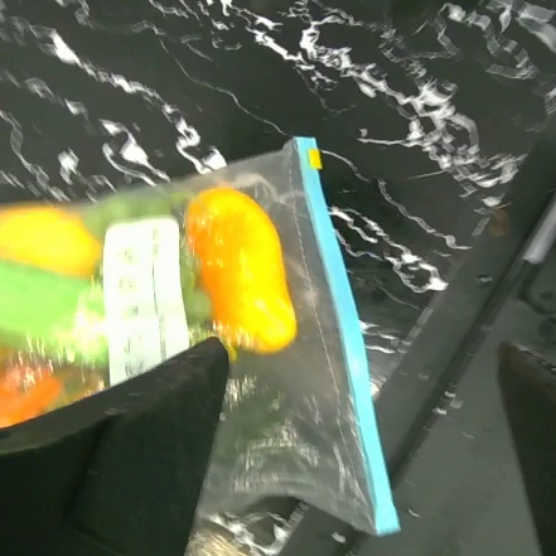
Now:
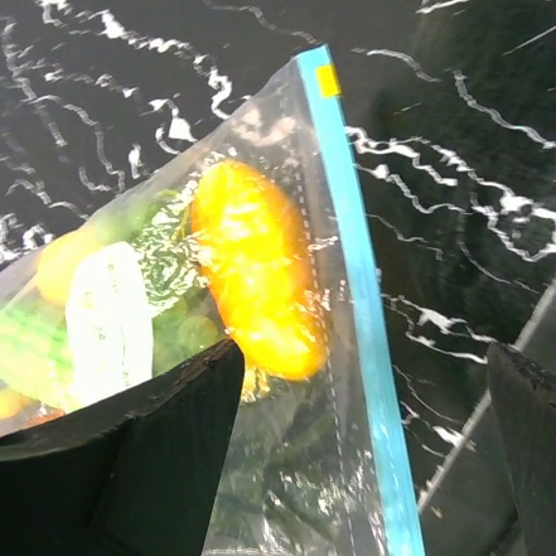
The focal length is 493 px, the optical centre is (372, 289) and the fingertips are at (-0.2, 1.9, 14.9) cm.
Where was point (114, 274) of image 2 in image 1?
[156, 240]
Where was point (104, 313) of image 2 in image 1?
[142, 269]
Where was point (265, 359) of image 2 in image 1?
[259, 330]
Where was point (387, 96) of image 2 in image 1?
[333, 180]
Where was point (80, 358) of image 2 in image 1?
[112, 304]
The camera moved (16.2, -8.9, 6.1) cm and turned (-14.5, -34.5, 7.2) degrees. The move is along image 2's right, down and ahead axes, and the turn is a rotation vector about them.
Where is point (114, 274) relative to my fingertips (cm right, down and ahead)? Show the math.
Same point in image 1: (156, 240)
Lens distortion: small
Without the rotation = (156, 240) rotated by (14.5, 34.5, -7.2) degrees = (452, 122)
Disparity in x = 452 - 114 = 338 px
Pixels from centre = 452 - 372 = 80 px
Depth = (focal length * move right - pixels from centre * move ahead) / disparity = (493 * 16.2 - 80 * 6.1) / 338 = (7986.6 - 488) / 338 = 7498.6 / 338 = 22.2 cm
Right of the camera = (x - centre x) * depth / focal length = (114 - 372) * 22.2 / 493 = -11.6 cm
Down from the camera = (y - centre y) * depth / focal length = (274 - 289) * 22.2 / 493 = -0.7 cm
From the fingertips = (right, down, depth) - fingertips = (-11.6, -0.7, 22.2) - (-0.2, 1.9, 14.9) = (-11.4, -2.6, 7.3) cm
Is that point where the fingertips would close? no
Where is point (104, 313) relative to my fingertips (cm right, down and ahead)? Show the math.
Same point in image 1: (142, 269)
Lens distortion: small
Without the rotation = (142, 269) rotated by (14.5, 34.5, -7.2) degrees = (444, 153)
Disparity in x = 444 - 104 = 340 px
Pixels from centre = 444 - 372 = 72 px
Depth = (focal length * move right - pixels from centre * move ahead) / disparity = (493 * 16.2 - 72 * 6.1) / 340 = (7986.6 - 439.2) / 340 = 7547.4 / 340 = 22.2 cm
Right of the camera = (x - centre x) * depth / focal length = (104 - 372) * 22.2 / 493 = -12.1 cm
Down from the camera = (y - centre y) * depth / focal length = (313 - 289) * 22.2 / 493 = 1.1 cm
From the fingertips = (right, down, depth) - fingertips = (-12.1, 1.1, 22.2) - (-0.2, 1.9, 14.9) = (-11.9, -0.8, 7.3) cm
Is that point where the fingertips would close? no
